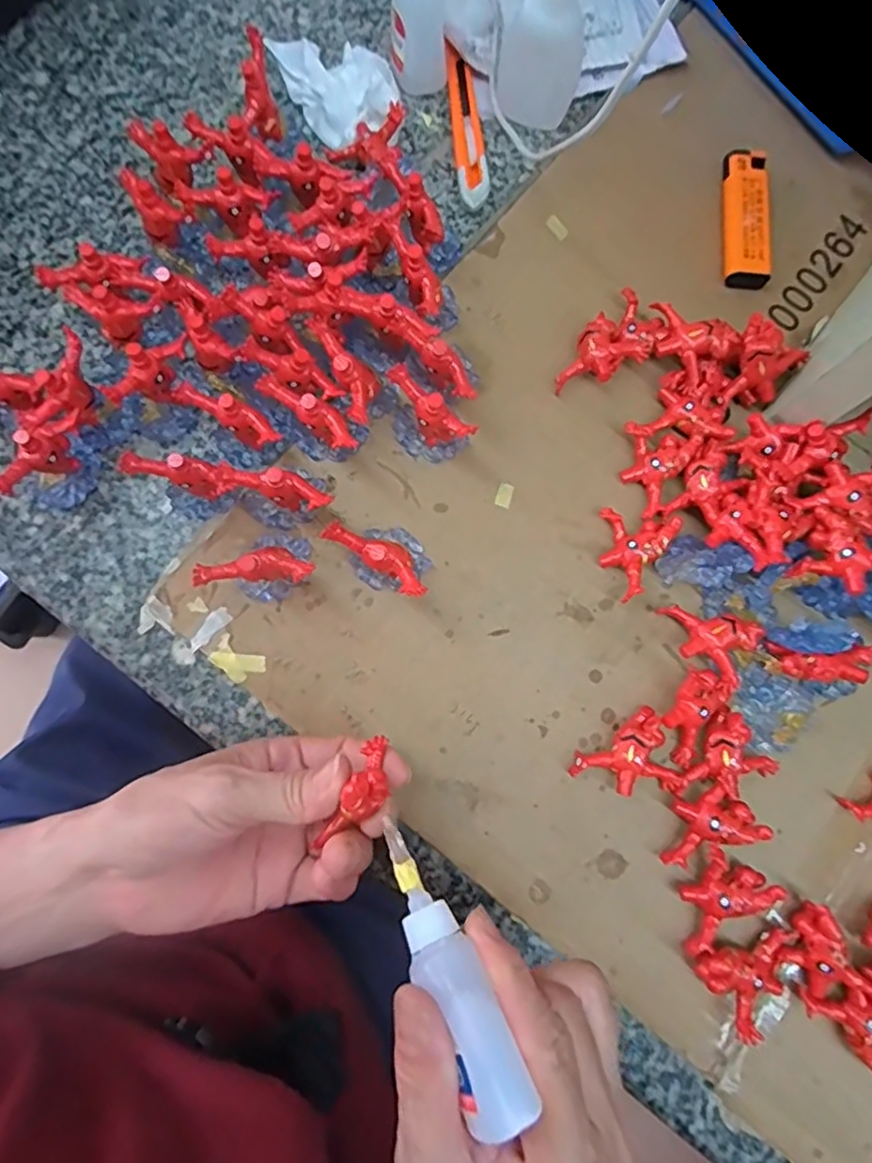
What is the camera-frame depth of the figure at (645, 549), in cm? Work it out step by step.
Opposite edges: (620, 515), (621, 602)
True size across the line of sight: about 4.4 cm
Size in the image = sqrt((621 - 620)^2 + (602 - 515)^2) = 87 px
Focal length: about 630 px
Distance = focal length * true size / size in the image = 630 * 4.4 / 87 = 31.9 cm
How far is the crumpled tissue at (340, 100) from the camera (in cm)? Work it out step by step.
Opposite edges: (292, 41), (345, 147)
True size across the line of sight: about 6.9 cm
Size in the image = sqrt((345 - 292)^2 + (147 - 41)^2) = 119 px
Distance = focal length * true size / size in the image = 630 * 6.9 / 119 = 36.5 cm
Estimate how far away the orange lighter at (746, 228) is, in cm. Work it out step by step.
Opposite edges: (746, 150), (746, 290)
True size across the line of sight: about 7.9 cm
Size in the image = 290 - 150 = 140 px
Distance = focal length * true size / size in the image = 630 * 7.9 / 140 = 35.5 cm
